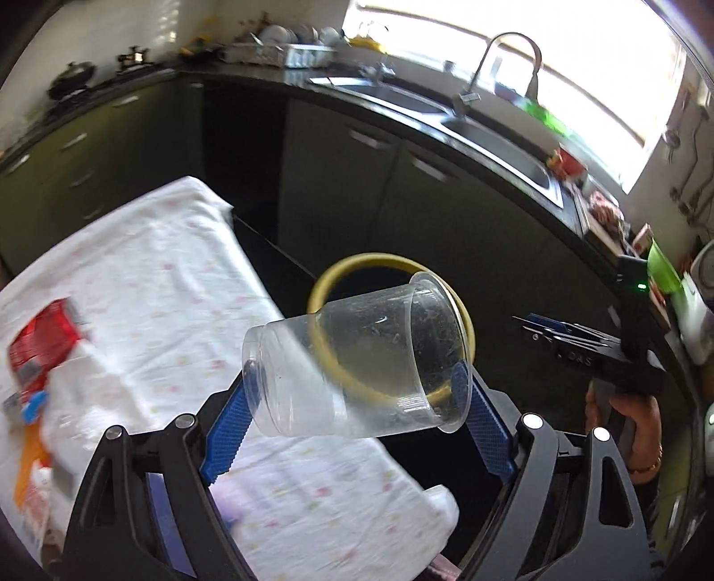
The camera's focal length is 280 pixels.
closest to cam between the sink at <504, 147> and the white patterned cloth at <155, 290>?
The white patterned cloth.
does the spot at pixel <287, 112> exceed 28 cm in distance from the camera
Yes.
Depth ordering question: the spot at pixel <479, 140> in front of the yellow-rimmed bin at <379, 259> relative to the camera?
No.
